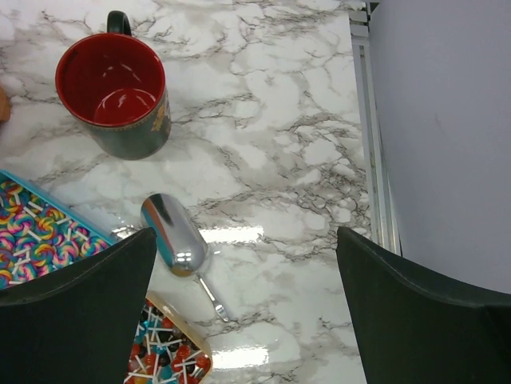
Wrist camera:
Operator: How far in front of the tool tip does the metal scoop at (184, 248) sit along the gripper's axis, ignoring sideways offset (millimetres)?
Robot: Approximately 109 mm
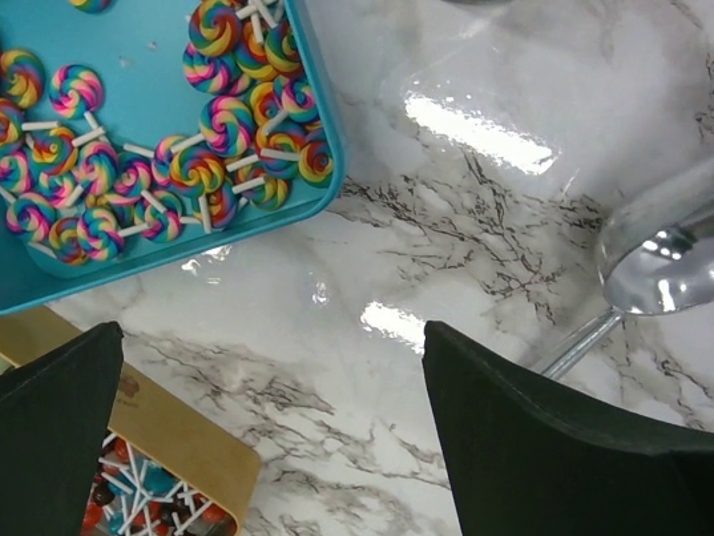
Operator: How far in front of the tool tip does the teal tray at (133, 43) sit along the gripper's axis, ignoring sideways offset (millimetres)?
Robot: Approximately 159 mm
